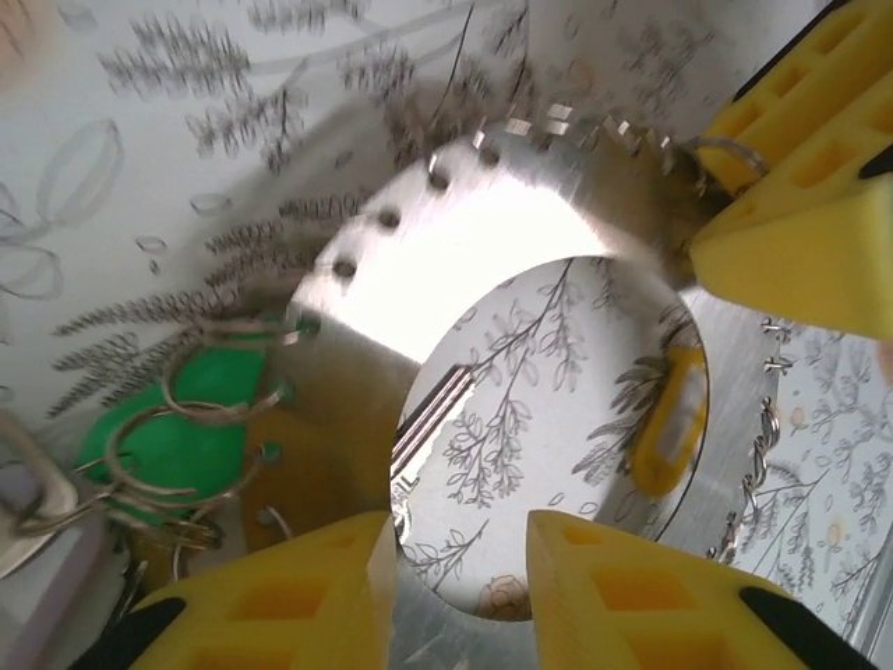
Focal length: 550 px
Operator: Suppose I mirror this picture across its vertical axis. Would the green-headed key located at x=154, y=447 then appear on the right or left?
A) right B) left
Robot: A) right
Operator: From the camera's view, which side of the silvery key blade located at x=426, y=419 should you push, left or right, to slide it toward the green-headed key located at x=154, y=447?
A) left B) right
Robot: B) right
